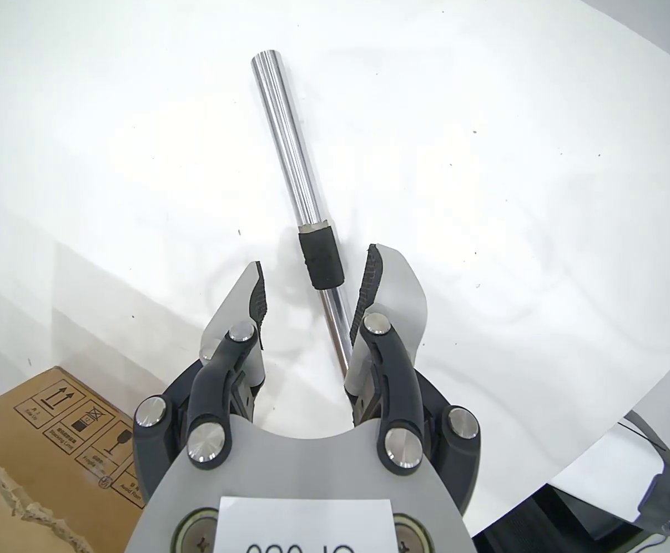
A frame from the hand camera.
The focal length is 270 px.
Is the surface at (x=283, y=411) nearer to the camera than the black sleeve at (x=320, y=257), or the other way round?
A: the surface at (x=283, y=411)
B: the black sleeve at (x=320, y=257)
B

How much extra distance from the camera does the surface at (x=545, y=391) have compared with the shiny rod at (x=288, y=140)?
A: 0.7 inches
B: 1.1 inches
B

the surface at (x=236, y=242) further than 12 inches from cam
A: Yes
B: No
B

How far from the camera would you say the surface at (x=302, y=65) is?
A: 5.1 inches
B: 2.4 inches
C: 10.6 inches
A

Between the surface at (x=89, y=255) and the surface at (x=466, y=185), which is at greater depth?
A: the surface at (x=89, y=255)
B: the surface at (x=466, y=185)
A

